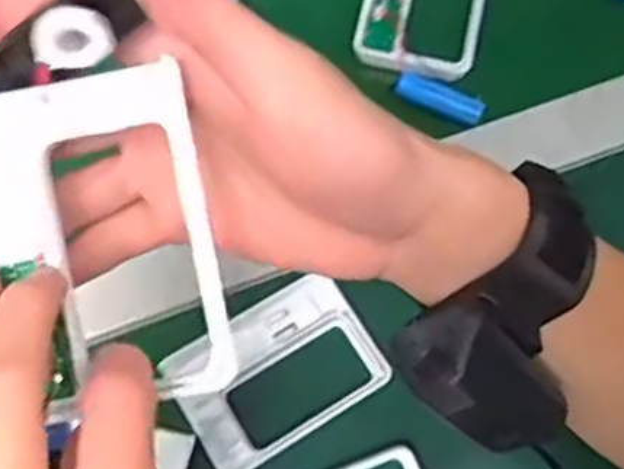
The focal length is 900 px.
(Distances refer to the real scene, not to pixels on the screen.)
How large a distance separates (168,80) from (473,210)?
102 millimetres

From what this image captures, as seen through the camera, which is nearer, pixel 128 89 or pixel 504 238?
pixel 128 89

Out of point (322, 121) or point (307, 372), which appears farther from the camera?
point (307, 372)

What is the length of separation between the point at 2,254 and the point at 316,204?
8.9 cm

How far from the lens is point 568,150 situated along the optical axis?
50.8 centimetres

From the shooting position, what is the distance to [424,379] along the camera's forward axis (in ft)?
0.904

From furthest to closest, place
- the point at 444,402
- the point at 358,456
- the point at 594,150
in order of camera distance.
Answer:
1. the point at 594,150
2. the point at 358,456
3. the point at 444,402

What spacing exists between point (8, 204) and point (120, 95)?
43 millimetres

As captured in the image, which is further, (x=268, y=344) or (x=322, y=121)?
(x=268, y=344)

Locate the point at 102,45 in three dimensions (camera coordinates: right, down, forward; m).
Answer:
(-0.057, -0.052, 0.249)

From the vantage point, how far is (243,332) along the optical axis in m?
0.453

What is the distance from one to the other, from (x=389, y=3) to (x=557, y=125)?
12.3cm

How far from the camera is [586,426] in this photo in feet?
1.187

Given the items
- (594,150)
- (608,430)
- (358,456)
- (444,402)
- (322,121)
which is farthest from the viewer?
(594,150)

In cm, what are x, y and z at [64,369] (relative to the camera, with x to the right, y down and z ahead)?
(-6.9, 3.7, 25.7)

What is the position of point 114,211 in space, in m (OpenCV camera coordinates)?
(-0.062, -0.007, 0.289)

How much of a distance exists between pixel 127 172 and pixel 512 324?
13.5cm

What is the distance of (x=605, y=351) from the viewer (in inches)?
13.80

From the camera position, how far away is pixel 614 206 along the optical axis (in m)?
0.501

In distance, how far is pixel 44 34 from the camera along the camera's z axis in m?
0.246

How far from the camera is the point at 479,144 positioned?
50.7 centimetres

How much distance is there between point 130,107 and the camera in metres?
0.252

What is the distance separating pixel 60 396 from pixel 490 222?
0.457 ft
